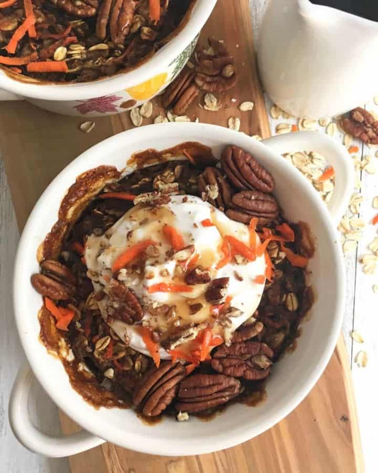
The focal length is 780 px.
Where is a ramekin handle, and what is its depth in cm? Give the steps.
Location: (34, 432)
Endpoints: (11, 394), (73, 454)
Span in pixels = sqrt((73 - 11)^2 + (454 - 394)^2) = 86 px
Real span ≈ 3.7 cm
Depth = focal length * real span / span in pixels = 780 * 3.7 / 86 = 33.6 cm
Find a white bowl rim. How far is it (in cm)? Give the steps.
Location: (178, 443)
Endpoints: (173, 453), (184, 125)
Span in pixels = sqrt((184 - 173)^2 + (453 - 125)^2) = 328 px
Real span ≈ 13.9 cm
Depth = focal length * real span / span in pixels = 780 * 13.9 / 328 = 33.1 cm
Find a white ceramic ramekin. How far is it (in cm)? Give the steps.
Location: (282, 375)
Endpoints: (28, 446), (348, 157)
Span in pixels = sqrt((348 - 28)^2 + (446 - 157)^2) = 431 px
Real span ≈ 18.6 cm
Depth = focal length * real span / span in pixels = 780 * 18.6 / 431 = 33.7 cm
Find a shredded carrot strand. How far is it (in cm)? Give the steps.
Location: (169, 288)
Endpoints: (148, 288), (192, 288)
Span in pixels = 192 - 148 = 44 px
Real span ≈ 1.9 cm
Depth = focal length * real span / span in pixels = 780 * 1.9 / 44 = 33.7 cm
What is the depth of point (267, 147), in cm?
33.7
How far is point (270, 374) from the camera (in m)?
0.353
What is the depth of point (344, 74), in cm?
36.5
